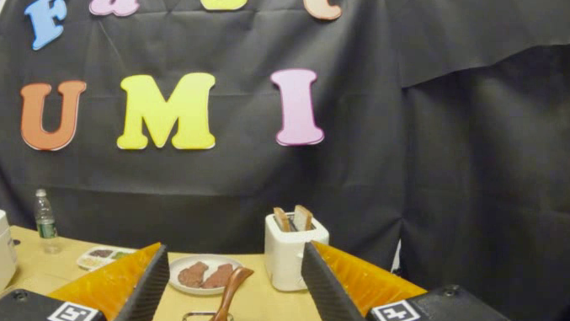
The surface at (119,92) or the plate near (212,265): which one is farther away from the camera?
The surface at (119,92), I'd say.
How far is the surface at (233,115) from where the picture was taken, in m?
Its depth is about 0.916 metres.
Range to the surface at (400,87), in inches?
The surface at (400,87) sits about 38.9 inches away.
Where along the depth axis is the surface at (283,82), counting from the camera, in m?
The surface at (283,82) sits about 0.933 metres away.
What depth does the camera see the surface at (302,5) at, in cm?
It's about 93.7 centimetres away.
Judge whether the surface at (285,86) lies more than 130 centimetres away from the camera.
No.
